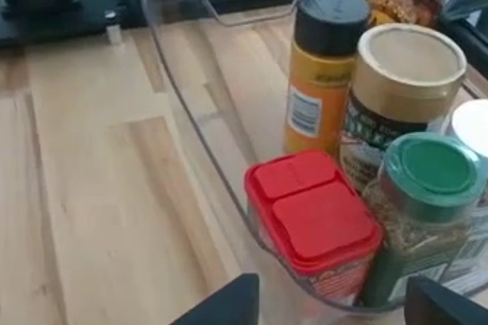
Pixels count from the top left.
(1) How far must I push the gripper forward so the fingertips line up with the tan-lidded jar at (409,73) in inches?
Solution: ~6.0 inches.
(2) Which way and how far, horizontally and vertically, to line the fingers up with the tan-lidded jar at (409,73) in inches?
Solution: Right: 1.8 inches / up: 1.5 inches.
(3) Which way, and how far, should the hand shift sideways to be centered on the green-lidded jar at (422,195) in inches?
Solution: Right: 1.6 inches.
